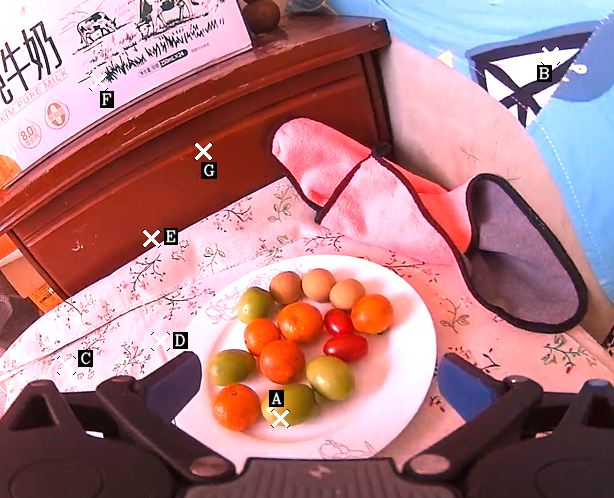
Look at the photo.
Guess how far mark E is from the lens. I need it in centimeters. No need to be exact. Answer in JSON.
{"estimate_cm": 39}

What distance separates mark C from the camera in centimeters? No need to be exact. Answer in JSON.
{"estimate_cm": 34}

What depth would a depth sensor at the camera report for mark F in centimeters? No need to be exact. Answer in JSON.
{"estimate_cm": 32}

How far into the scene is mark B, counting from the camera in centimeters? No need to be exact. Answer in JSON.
{"estimate_cm": 16}

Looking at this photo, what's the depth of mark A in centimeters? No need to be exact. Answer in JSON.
{"estimate_cm": 22}

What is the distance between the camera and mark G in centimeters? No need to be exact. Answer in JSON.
{"estimate_cm": 36}

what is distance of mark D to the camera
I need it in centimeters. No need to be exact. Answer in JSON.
{"estimate_cm": 33}

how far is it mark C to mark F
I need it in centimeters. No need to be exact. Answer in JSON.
{"estimate_cm": 31}

